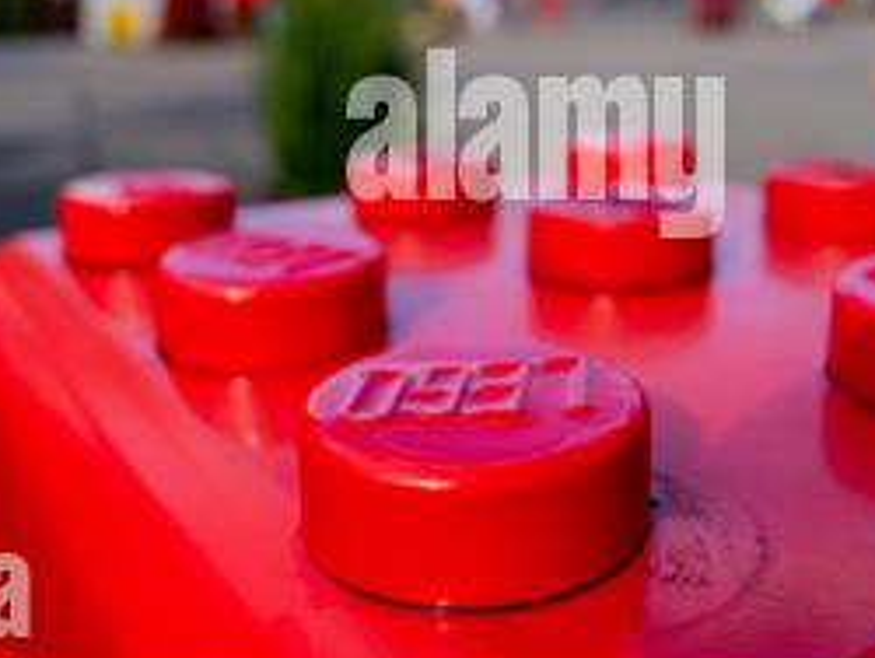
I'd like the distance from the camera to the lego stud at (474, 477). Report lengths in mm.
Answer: Looks like 296mm.
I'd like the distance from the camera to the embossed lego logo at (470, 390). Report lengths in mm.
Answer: Looks like 325mm.
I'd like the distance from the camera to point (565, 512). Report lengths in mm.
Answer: Looks like 299mm.
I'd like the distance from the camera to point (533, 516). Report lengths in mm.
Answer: Looks like 296mm.
